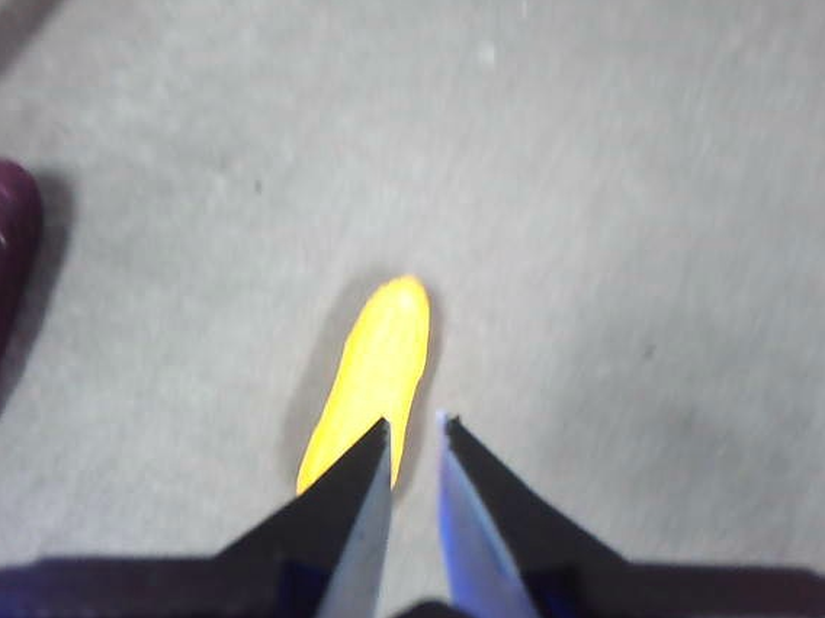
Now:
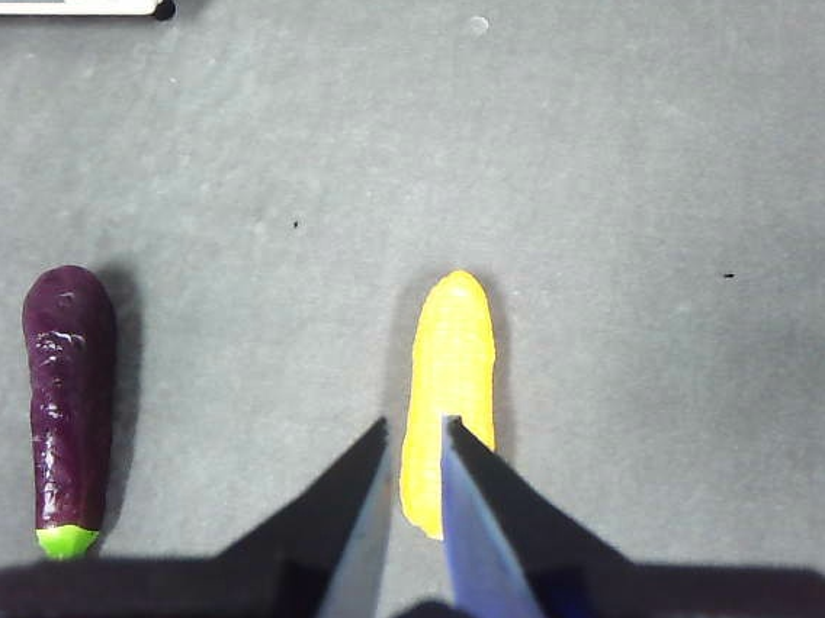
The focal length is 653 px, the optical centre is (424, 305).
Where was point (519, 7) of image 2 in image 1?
[526, 51]
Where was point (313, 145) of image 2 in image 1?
[296, 116]
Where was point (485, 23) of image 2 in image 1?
[492, 53]
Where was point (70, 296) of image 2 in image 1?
[3, 194]
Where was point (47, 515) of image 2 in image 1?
out of view
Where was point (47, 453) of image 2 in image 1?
out of view
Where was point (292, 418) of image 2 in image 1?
[204, 379]
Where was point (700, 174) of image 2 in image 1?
[647, 254]
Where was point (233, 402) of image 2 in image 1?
[145, 347]
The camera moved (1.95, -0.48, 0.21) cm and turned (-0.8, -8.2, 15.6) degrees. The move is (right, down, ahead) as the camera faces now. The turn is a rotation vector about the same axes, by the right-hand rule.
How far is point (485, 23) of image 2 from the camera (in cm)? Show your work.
Match in image 1: (492, 53)
Lens distortion: small
Without the rotation = (492, 53) rotated by (0.8, 8.2, -15.6) degrees = (514, 16)
Parallax in x = 514 - 485 = 29 px
Pixels from centre = 514 - 424 = 90 px
Depth = (focal length * move right - pixels from centre * move ahead) / parallax = (653 * 1.95 - 90 * 0.21) / 29 = (1273.35 - 18.9) / 29 = 1254.45 / 29 = 43.3 cm
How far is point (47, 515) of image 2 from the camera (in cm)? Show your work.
Match in image 1: out of view, so can't triangulate
Estimated depth ≈ 31.8 cm
